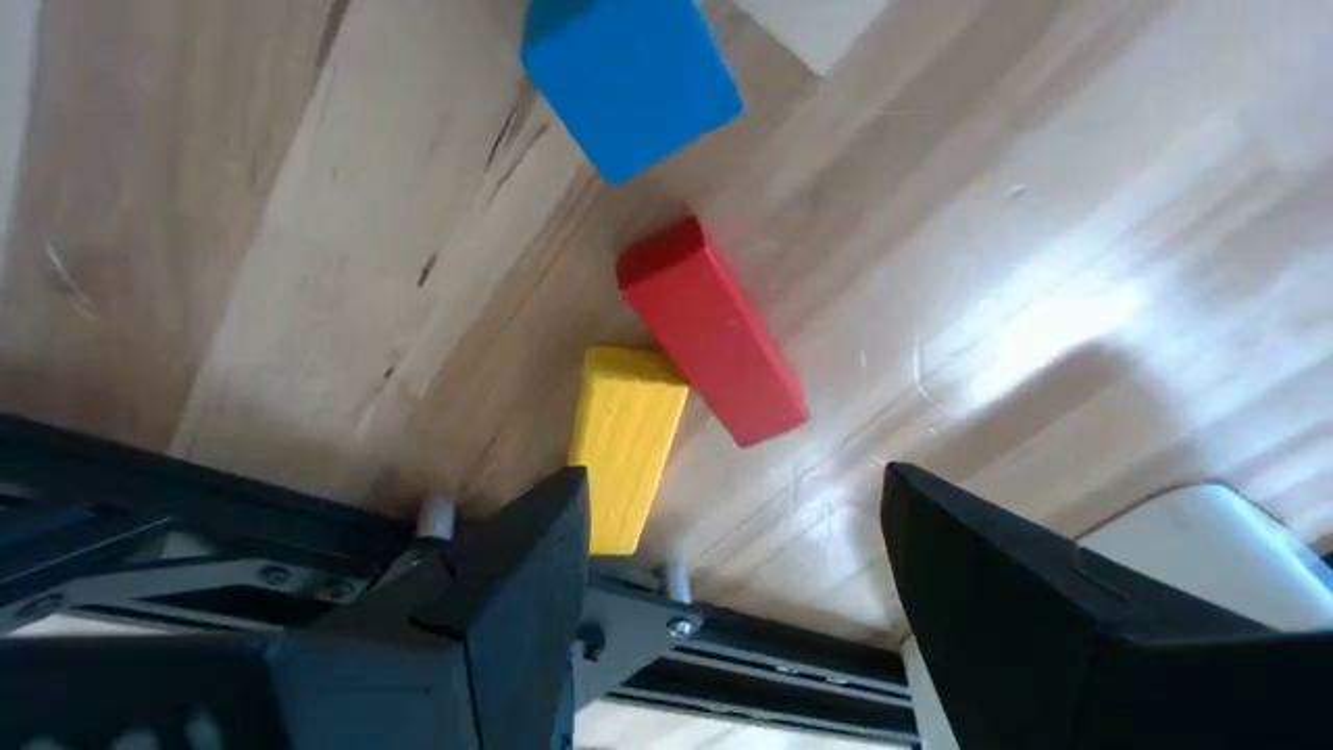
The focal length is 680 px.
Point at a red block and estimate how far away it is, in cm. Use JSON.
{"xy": [696, 311], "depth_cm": 17.5}
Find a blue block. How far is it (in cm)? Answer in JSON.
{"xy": [621, 55], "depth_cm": 11.3}
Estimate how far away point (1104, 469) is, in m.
0.29
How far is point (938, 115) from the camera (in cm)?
16.2
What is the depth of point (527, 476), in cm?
24.2
